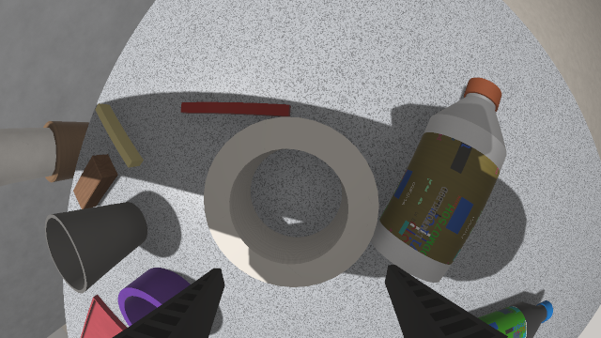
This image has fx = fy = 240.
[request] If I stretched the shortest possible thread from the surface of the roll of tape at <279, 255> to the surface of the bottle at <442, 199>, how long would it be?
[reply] Roughly 0.6 centimetres.
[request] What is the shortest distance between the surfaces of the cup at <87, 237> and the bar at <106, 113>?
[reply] Roughly 4.2 centimetres.
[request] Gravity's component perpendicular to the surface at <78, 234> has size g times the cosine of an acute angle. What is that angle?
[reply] Roughly 84 deg.
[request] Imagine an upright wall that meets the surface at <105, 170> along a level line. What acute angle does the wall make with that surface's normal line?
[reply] Roughly 90 deg.
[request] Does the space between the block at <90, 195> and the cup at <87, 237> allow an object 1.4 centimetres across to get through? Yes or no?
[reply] Yes.
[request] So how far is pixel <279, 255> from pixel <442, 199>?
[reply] Roughly 11.4 centimetres.
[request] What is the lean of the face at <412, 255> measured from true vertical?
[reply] Roughly 64 deg.
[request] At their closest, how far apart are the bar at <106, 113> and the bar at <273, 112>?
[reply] Roughly 6.9 centimetres.
